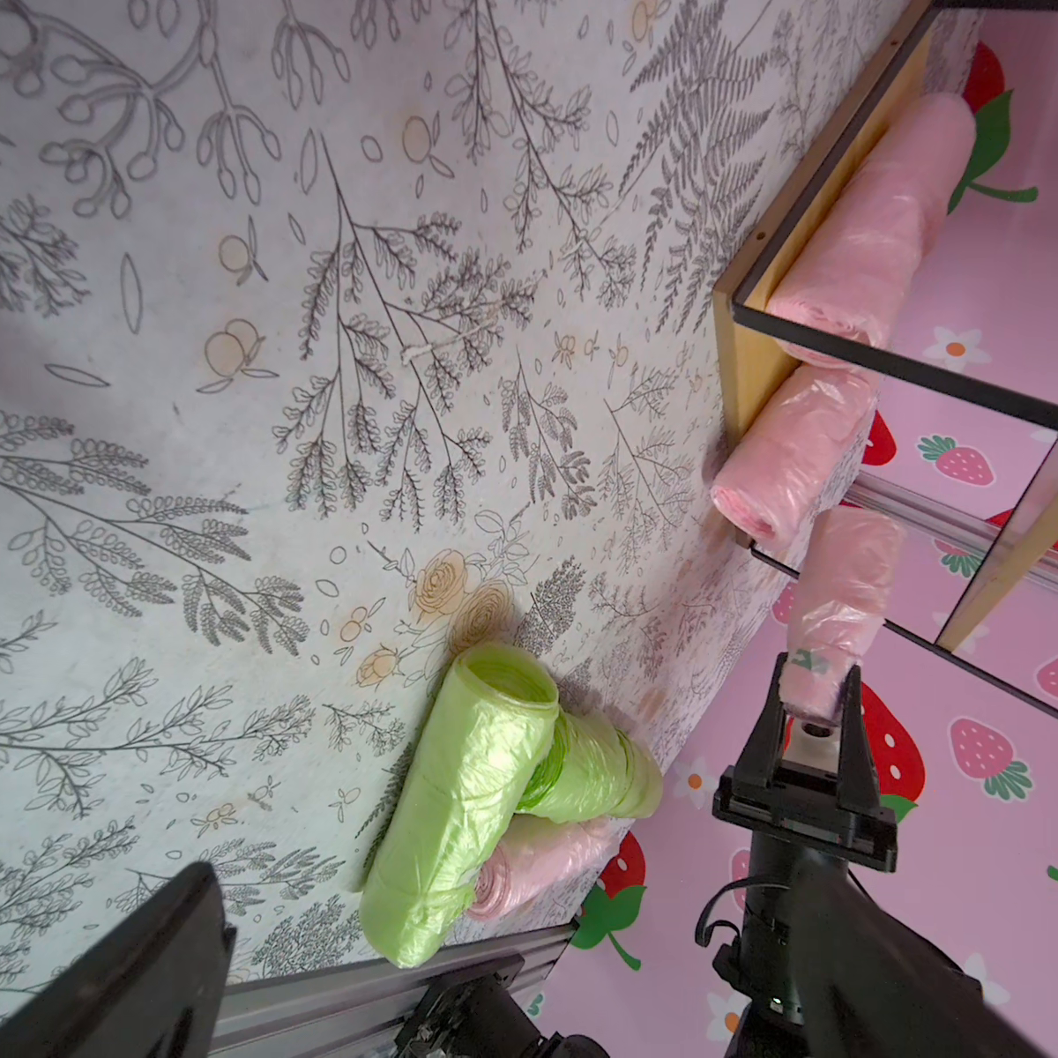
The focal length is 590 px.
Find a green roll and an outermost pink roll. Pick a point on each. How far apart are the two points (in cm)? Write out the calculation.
Green roll: pixel (482, 747), depth ≈ 24.2 cm
Outermost pink roll: pixel (841, 292), depth ≈ 30.1 cm
Gap in the image plane ≈ 26.7 cm
Depth gap = 30.1 - 24.2 = 5.9 cm
Straight-line distance = √(gap in the image plane² + depth gap²) = √(26.7² + 5.9²) = 27.3 cm
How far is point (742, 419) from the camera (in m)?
0.370
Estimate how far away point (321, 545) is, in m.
0.180
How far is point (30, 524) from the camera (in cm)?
12.2
